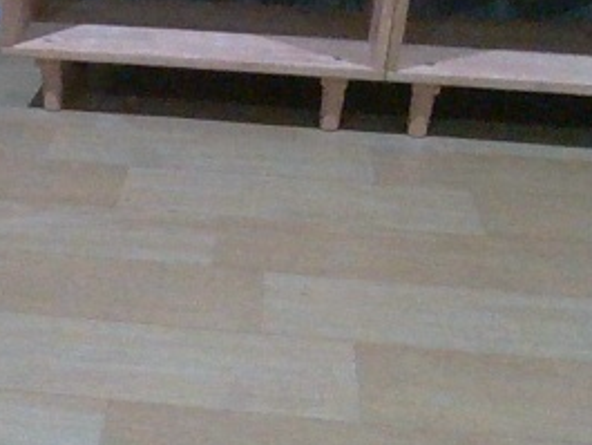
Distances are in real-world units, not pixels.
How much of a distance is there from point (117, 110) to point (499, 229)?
626 mm

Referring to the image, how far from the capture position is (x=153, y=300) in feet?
3.278

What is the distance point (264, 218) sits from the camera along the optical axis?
3.873 feet

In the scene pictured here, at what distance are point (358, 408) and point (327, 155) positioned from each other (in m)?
0.553

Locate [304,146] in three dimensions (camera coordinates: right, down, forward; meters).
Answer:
(0.010, -0.115, 1.381)

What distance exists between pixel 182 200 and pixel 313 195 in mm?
183

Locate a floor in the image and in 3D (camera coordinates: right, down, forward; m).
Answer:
(191, 287), at (-0.124, 0.076, 1.033)

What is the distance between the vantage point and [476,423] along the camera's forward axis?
2.910 feet

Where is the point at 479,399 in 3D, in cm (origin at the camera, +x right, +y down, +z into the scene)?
(18.0, 17.7, 92.0)

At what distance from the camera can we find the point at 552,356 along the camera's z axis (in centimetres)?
99.1

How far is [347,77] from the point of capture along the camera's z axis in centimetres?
144.3

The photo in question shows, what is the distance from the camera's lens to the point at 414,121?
146.3 cm

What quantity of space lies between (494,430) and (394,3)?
2.420 ft

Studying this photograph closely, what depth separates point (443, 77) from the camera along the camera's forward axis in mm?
1438

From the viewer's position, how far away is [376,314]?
1.023 meters

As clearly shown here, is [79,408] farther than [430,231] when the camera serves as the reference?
No
